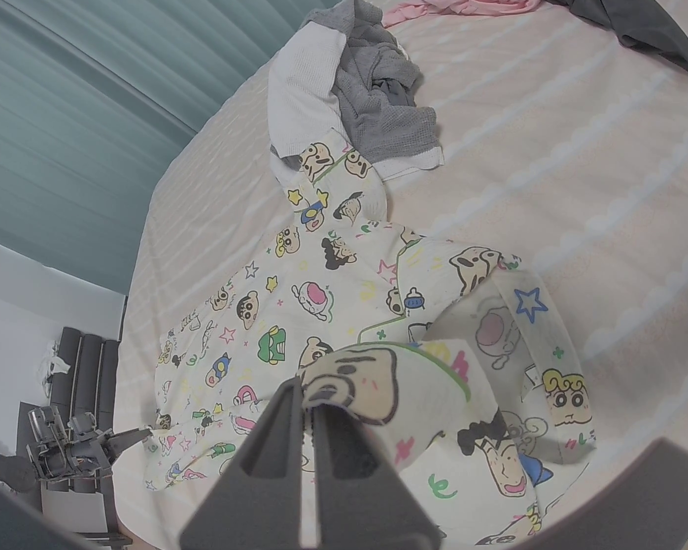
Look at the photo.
| depth of the surface at (123, 291) (cm) | 176.9 |
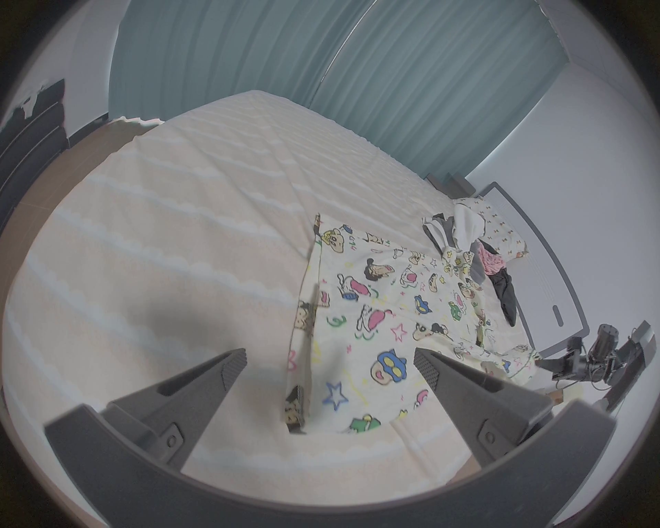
| depth of the surface at (307, 418) (cm) | 9.6 |
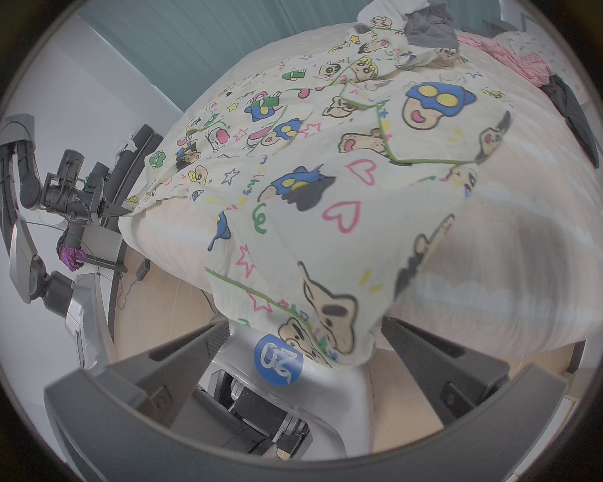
| depth of the surface at (399, 169) (cm) | 9.7 |
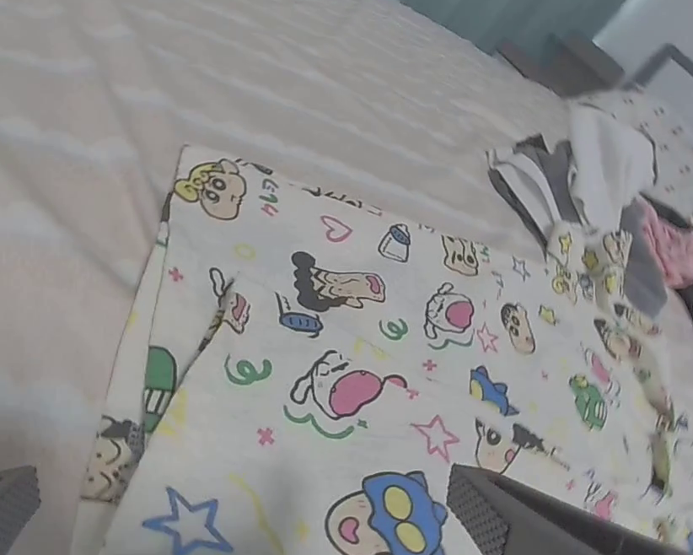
| depth of the surface at (193, 473) (cm) | 13.2 |
